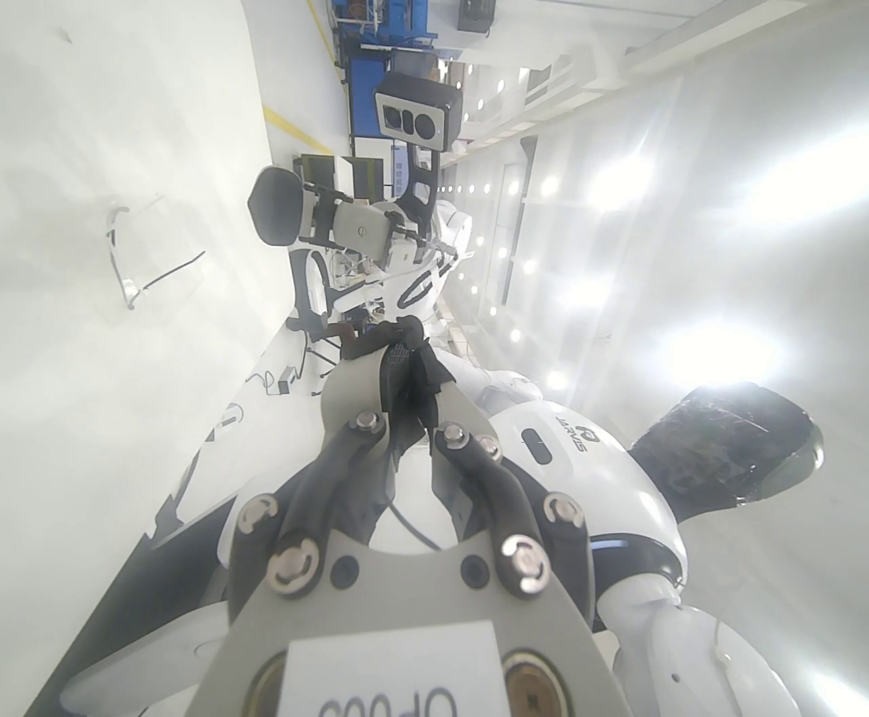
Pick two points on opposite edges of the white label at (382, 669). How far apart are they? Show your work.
True size ~ 3.2 cm
Opposite edges: (286, 669), (501, 669)
Apparent size = 501 - 286 = 215 px
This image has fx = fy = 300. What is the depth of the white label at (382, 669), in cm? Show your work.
Depth = focal length * true size / apparent size = 300 * 3.2 / 215 = 4.5 cm
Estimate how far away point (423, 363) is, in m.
0.125
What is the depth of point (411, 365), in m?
0.132
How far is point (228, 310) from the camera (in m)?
0.502
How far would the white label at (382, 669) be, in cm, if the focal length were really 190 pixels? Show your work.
Depth = focal length * true size / apparent size = 190 * 3.2 / 215 = 2.8 cm
